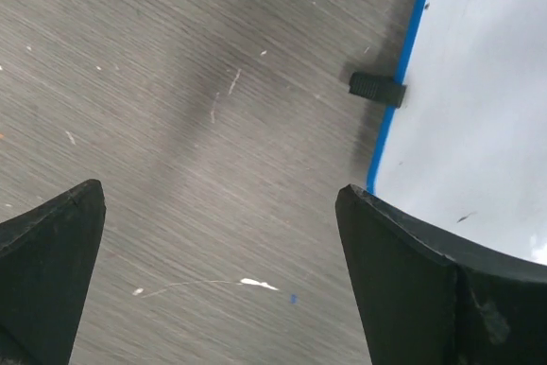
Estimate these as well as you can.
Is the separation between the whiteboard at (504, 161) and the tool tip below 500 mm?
Yes

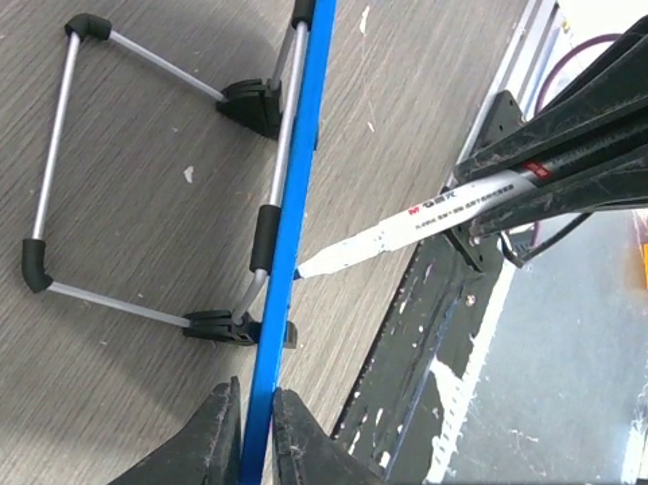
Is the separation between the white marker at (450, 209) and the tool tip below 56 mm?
No

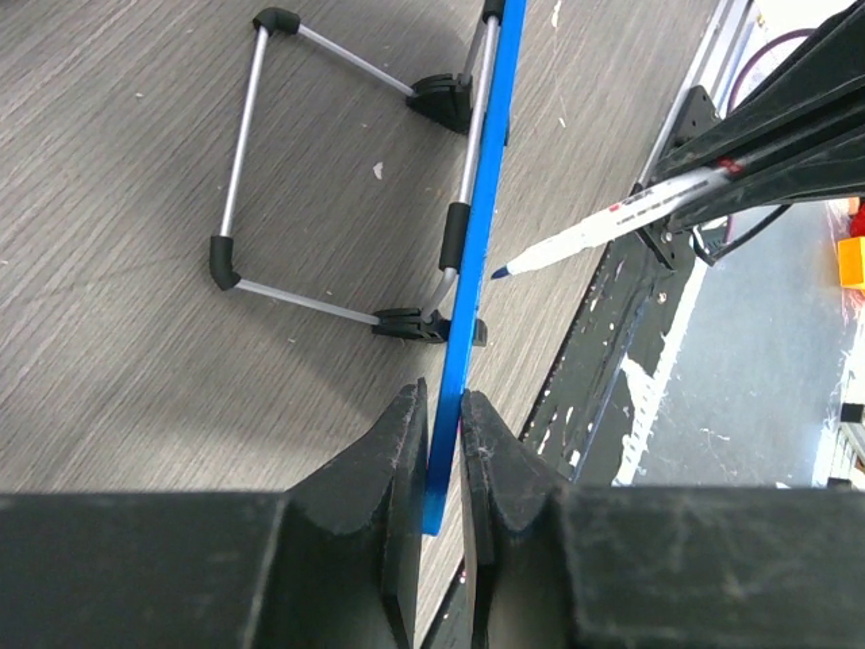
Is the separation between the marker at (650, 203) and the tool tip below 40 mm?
No

